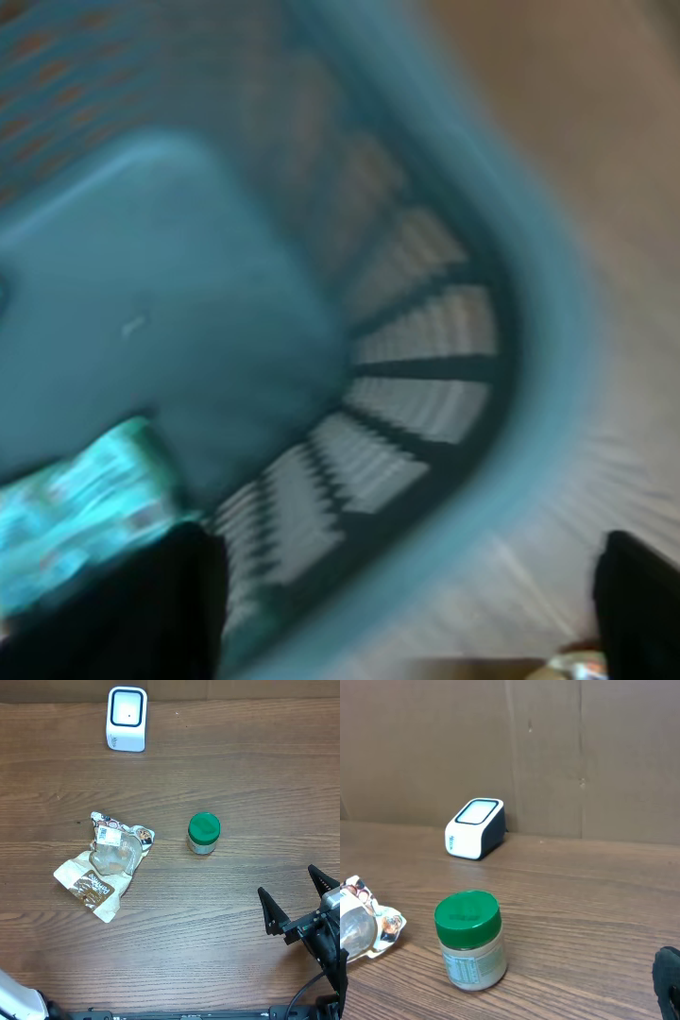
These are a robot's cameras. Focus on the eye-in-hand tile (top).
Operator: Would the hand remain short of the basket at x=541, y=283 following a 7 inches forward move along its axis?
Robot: No.
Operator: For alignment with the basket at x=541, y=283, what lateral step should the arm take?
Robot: Right by 4.0 centimeters.
